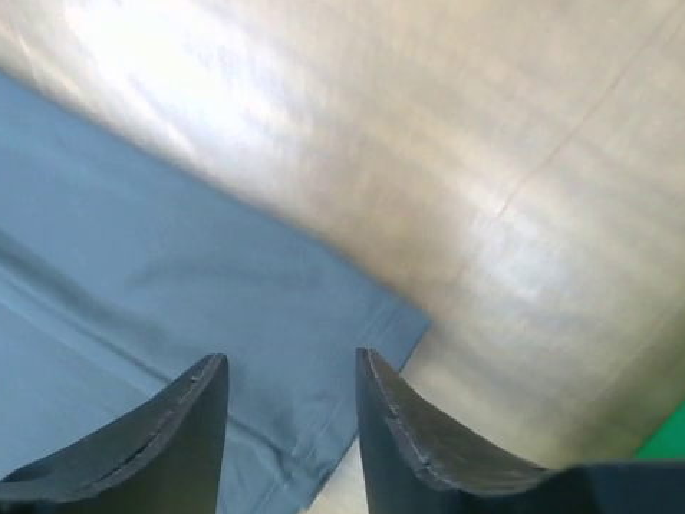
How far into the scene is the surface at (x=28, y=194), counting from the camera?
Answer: It's about 0.238 m away.
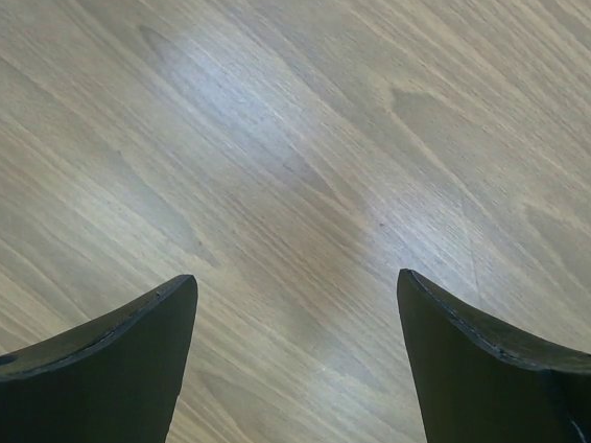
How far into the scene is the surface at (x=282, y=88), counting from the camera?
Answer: It's about 0.248 m away.
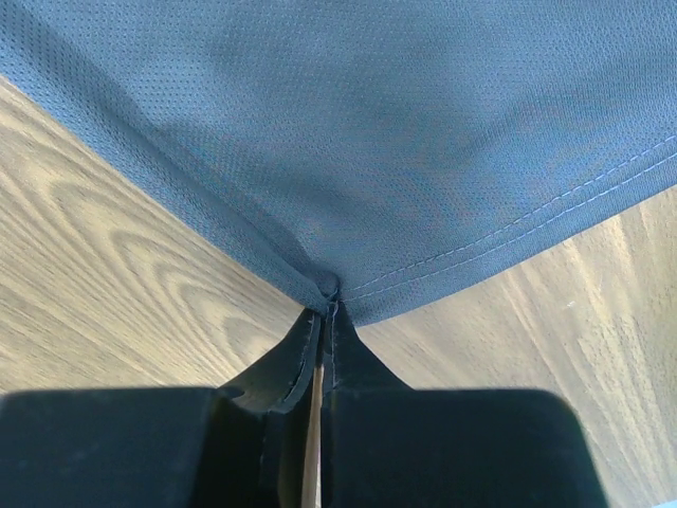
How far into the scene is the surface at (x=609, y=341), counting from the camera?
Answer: It's about 0.177 m away.
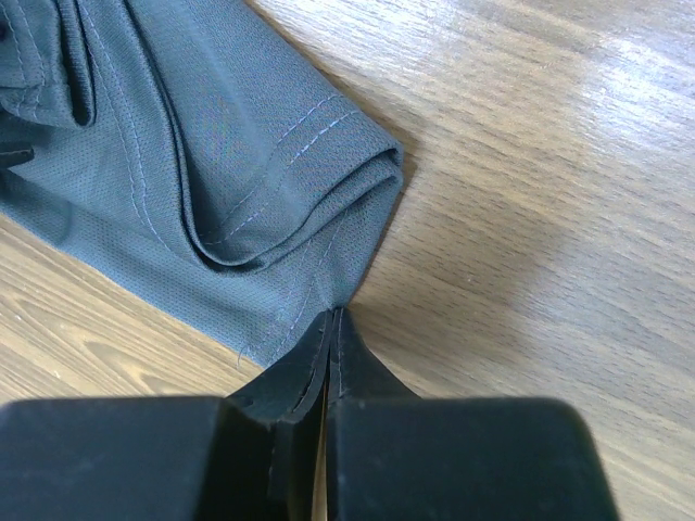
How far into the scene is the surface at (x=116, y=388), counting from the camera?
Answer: It's about 0.225 m away.
